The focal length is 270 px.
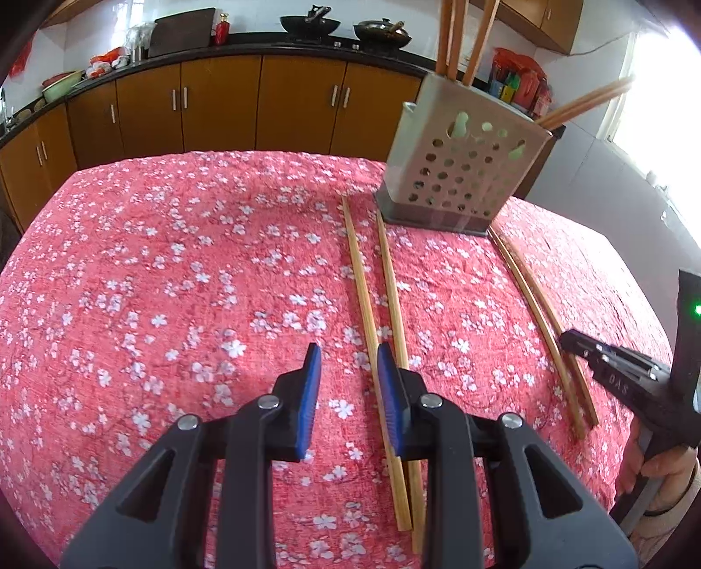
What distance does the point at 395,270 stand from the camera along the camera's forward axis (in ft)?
0.69

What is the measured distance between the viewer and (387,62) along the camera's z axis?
917mm

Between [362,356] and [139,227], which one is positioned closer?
[362,356]

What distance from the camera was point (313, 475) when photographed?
0.352 ft

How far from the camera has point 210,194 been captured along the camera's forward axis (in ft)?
0.74

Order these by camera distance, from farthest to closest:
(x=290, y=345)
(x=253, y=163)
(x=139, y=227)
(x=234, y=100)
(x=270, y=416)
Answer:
(x=234, y=100) > (x=253, y=163) > (x=139, y=227) > (x=290, y=345) > (x=270, y=416)

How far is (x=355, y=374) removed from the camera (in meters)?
0.15

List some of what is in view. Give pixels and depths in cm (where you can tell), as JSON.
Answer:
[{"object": "red floral cloth", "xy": [175, 285], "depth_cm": 15.7}, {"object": "perforated metal utensil holder", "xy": [460, 174], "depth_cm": 21.1}, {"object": "bright window", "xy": [657, 88]}, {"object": "black counter carrying woks", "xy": [310, 49]}]

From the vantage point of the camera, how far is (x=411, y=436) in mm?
68

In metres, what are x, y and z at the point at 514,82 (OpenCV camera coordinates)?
(1.191, -1.473, 1.244)

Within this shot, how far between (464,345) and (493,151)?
0.17m

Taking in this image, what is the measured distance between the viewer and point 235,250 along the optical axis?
0.19 m

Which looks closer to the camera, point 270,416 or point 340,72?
point 270,416

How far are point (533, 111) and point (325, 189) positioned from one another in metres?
1.98

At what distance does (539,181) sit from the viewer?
155.6 centimetres

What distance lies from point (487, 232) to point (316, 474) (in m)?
0.30

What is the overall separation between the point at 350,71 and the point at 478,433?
1.34 metres

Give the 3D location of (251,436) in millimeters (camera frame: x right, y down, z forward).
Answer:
(-26, 41, 61)
